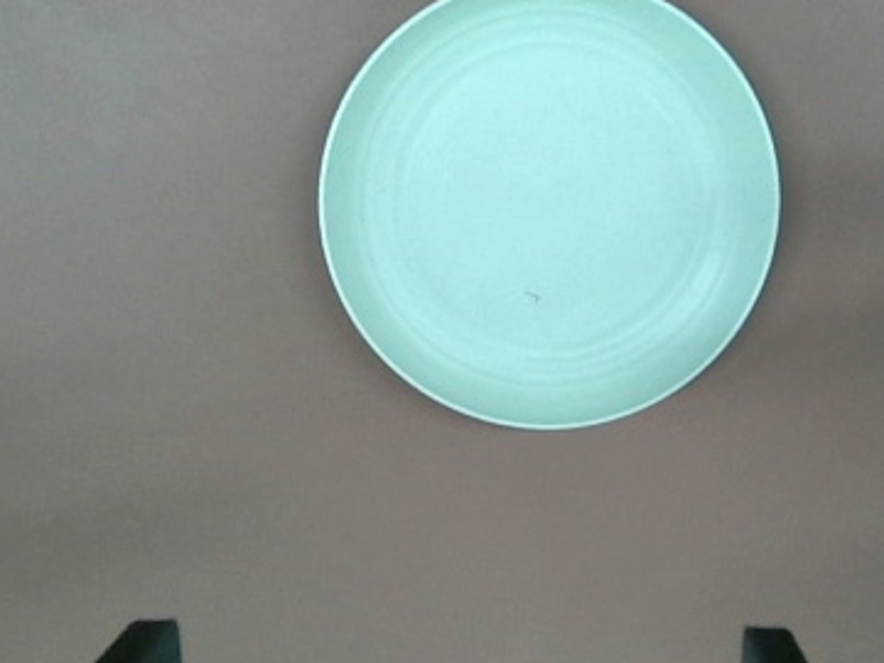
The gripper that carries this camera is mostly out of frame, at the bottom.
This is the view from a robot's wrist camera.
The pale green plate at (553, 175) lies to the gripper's right.
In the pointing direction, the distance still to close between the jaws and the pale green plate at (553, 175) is 13 inches.
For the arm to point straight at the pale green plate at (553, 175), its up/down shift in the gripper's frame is 3 inches up.
